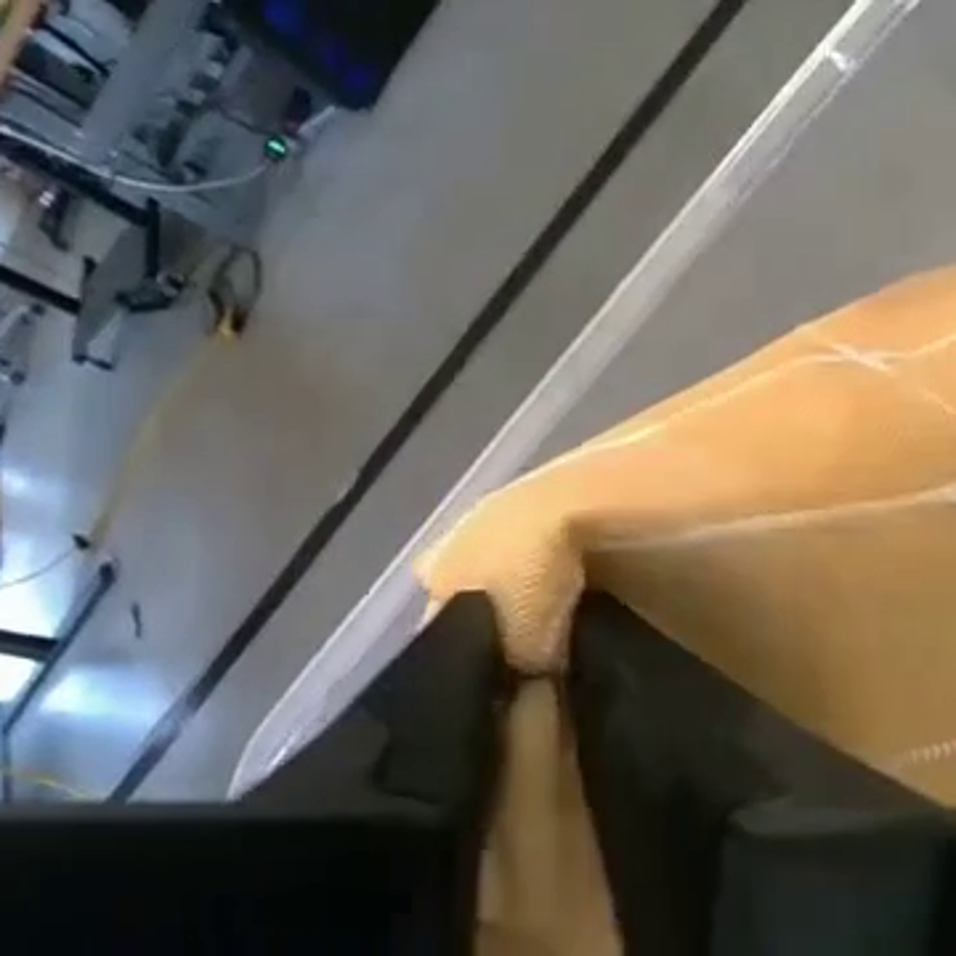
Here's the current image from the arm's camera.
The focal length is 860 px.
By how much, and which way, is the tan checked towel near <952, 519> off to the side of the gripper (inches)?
2.2 right
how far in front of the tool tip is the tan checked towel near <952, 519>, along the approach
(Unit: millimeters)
10
